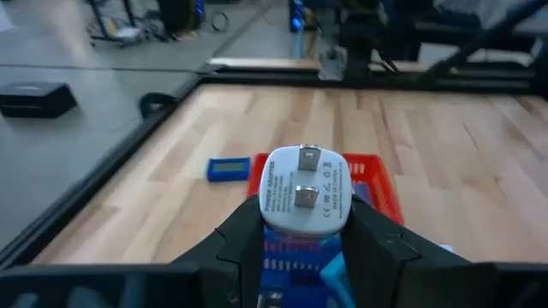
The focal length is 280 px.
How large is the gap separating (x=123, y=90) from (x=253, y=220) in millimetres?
3021

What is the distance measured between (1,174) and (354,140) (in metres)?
2.236

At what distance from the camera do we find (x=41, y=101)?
220.7 centimetres

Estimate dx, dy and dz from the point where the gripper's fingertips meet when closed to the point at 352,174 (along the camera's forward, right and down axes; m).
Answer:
(0.235, 0.084, 0.003)

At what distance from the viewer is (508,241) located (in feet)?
0.972

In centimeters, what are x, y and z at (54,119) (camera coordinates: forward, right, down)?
(224.3, -181.6, -30.4)

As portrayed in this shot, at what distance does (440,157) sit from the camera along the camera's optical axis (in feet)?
1.352

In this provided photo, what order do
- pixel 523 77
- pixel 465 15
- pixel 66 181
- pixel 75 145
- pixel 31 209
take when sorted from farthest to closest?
pixel 75 145
pixel 66 181
pixel 31 209
pixel 465 15
pixel 523 77

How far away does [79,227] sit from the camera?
13.31 inches

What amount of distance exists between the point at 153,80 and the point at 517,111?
2.908 metres

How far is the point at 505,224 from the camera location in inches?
12.33

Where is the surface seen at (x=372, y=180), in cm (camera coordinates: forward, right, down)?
(33.0, 11.5, 2.9)

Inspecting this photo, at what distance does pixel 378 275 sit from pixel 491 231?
0.324m

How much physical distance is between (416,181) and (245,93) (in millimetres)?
394

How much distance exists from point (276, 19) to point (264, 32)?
2.506 feet

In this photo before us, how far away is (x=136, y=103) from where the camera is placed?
7.918 feet

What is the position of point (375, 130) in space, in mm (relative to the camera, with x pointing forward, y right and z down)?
(479, 171, -45)

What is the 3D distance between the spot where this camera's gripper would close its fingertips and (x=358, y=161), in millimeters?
243

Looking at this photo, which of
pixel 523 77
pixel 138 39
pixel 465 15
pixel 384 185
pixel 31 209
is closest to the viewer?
pixel 384 185

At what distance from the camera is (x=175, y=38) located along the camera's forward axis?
3687 millimetres

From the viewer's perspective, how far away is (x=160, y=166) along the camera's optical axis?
426mm

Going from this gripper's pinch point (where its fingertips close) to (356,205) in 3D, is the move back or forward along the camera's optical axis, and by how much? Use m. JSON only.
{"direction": "back", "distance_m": 0.017}

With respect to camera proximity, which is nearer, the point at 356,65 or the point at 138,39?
the point at 356,65

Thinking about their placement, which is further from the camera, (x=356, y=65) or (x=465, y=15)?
(x=465, y=15)

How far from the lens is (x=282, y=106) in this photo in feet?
1.842

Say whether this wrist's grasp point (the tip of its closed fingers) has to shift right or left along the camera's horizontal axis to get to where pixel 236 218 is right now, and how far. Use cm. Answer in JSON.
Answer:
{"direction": "left", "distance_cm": 2.2}

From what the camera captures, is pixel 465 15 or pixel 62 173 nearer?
pixel 465 15
